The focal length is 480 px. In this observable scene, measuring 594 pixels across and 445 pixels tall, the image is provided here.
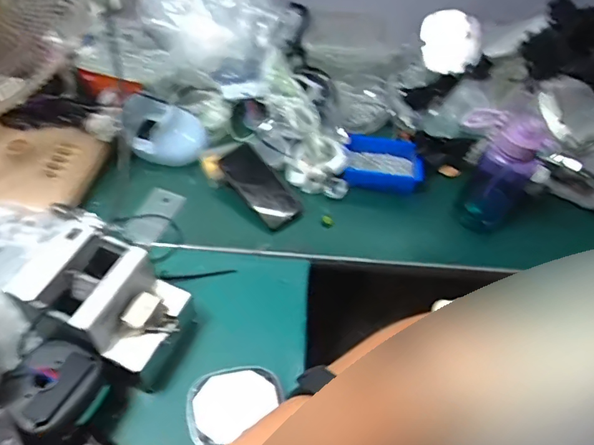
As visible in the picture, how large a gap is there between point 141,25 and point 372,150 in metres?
0.572

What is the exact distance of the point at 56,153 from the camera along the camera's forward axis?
83.4 centimetres

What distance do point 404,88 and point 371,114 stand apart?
114 millimetres

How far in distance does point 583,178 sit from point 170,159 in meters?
0.753

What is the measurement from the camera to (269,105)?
973 mm

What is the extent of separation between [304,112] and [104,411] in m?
0.619

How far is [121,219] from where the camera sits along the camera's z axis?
79.7 centimetres

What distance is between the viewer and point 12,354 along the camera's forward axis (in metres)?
0.588

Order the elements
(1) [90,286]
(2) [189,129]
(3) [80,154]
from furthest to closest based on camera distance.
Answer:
(2) [189,129] → (3) [80,154] → (1) [90,286]

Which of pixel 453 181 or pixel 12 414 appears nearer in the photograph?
pixel 12 414

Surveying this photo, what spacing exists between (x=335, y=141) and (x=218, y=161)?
22.5cm

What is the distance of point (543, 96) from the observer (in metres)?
0.877

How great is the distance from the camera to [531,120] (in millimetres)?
741

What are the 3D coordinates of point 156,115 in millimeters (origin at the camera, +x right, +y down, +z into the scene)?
(-271, -206, 927)

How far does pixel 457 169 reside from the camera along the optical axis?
36.71 inches

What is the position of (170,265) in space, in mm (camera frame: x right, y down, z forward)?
(-198, 68, 756)

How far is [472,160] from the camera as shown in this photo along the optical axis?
90.4 centimetres

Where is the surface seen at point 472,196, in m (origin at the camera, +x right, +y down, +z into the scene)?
(0.340, -0.051, 0.946)

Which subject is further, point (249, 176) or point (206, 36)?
point (206, 36)

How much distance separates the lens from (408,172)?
906 mm

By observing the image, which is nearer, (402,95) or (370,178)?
(370,178)

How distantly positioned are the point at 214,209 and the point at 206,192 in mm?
43

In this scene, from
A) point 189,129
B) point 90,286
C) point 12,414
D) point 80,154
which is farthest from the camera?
point 189,129
